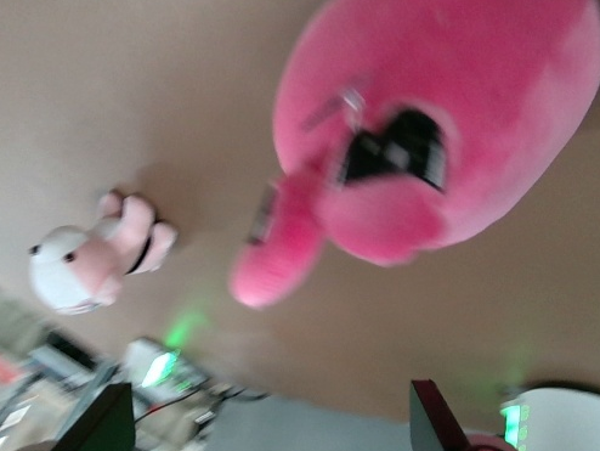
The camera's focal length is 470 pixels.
To line up with the pink toy seen at (442, 79), the gripper must shift right.
Moving straight along its axis, the tool tip reaches the level of the pink toy seen at (442, 79) after forty-two millimetres.
